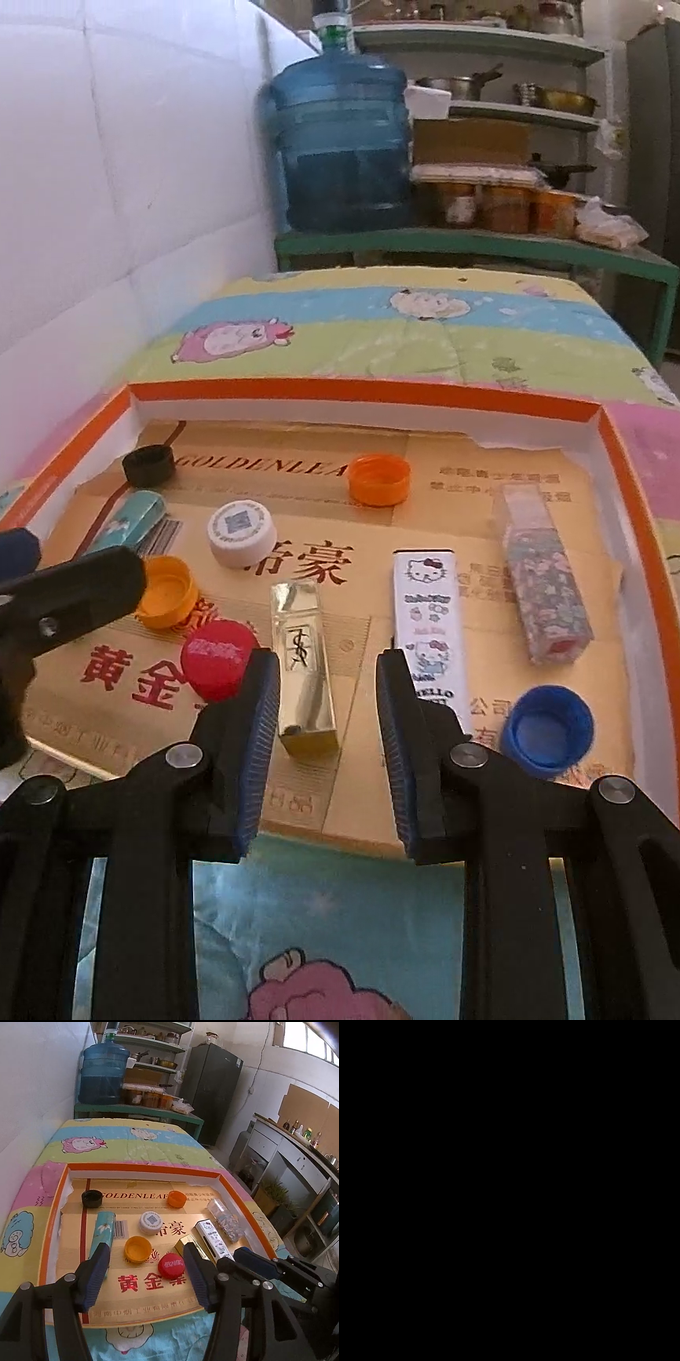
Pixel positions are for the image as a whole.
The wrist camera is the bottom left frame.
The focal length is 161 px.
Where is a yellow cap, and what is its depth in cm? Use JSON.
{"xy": [137, 1248], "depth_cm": 17.6}
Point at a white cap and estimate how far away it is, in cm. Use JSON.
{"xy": [150, 1222], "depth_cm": 19.9}
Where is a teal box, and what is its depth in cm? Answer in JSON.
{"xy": [102, 1233], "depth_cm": 17.4}
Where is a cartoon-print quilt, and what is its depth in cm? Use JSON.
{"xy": [123, 1144], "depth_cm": 39.2}
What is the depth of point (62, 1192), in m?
0.20
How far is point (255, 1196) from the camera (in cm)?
116.9
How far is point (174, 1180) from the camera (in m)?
0.30
